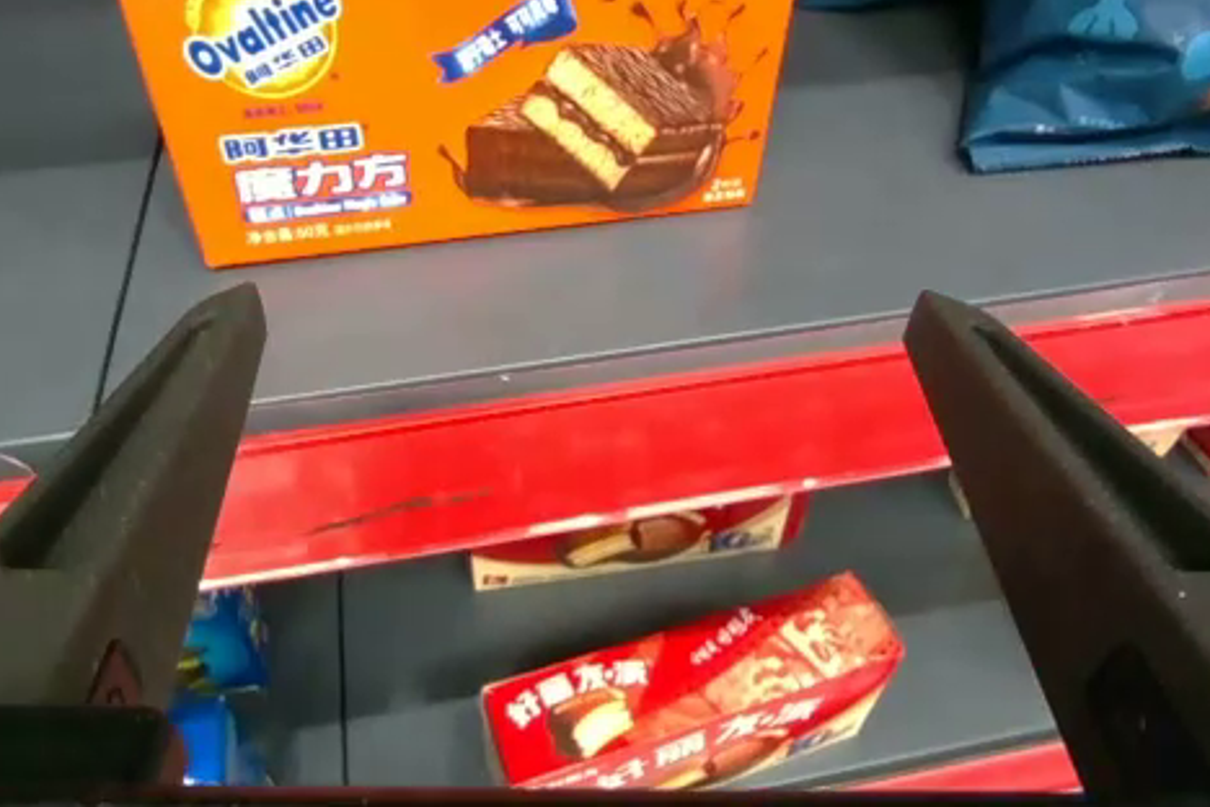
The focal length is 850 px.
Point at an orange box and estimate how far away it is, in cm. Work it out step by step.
Pixel: (458, 58)
Endpoints: (146, 71), (776, 71)
Apparent size = 776 - 146 = 630 px
Physical size ~ 17.4 cm
Distance from the camera = focal length * physical size / apparent size = 850 * 17.4 / 630 = 23.5 cm
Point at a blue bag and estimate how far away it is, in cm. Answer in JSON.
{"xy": [1156, 6], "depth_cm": 26.3}
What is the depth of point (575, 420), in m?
0.232
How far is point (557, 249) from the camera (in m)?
0.264
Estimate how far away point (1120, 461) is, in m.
0.088
